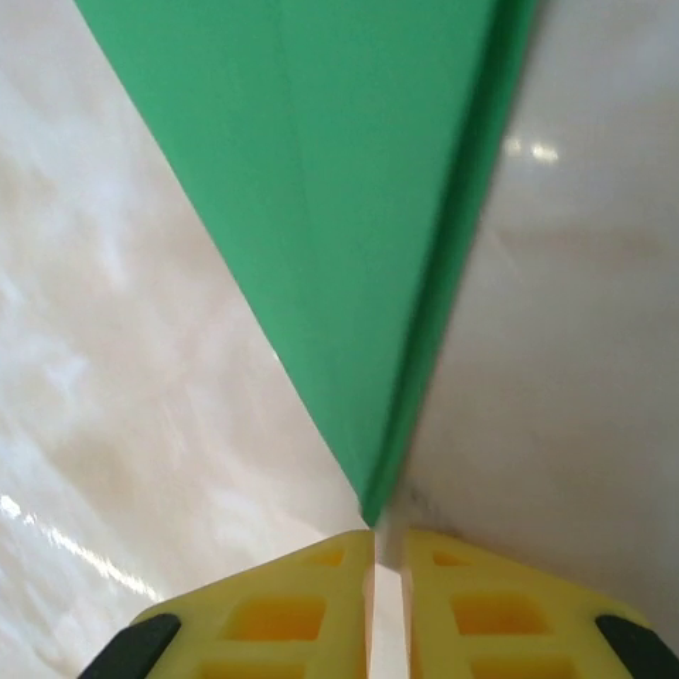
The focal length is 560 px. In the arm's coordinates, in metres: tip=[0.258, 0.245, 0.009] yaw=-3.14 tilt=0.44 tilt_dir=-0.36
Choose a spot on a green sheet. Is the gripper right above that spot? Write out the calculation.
Green sheet: pixel (327, 130)
Where the gripper would land: (390, 555)
Offset right in the image ≈ -0.008 m
Offset up in the image ≈ 0.067 m
Image right, in the arm's axes = (cos(yaw), sin(yaw)) = (cos(-3.14), sin(-3.14)) = (-1.000, -0.002)
Image up, in the arm's axes = (-sin(yaw), cos(yaw)) = (0.002, -1.000)
Move = offset right × image right + offset up × image up = -0.008 × (-1.000, -0.002) + 0.067 × (0.002, -1.000) = (0.008, -0.067) m
Target = tip + move = (0.258, 0.245) + (0.008, -0.067) = (0.266, 0.178) m
Length of the move = √(0.008² + (-0.067)²) = 0.067 m
Lined up (within 0.02 m)? 0.067 ≥ 0.02, so no
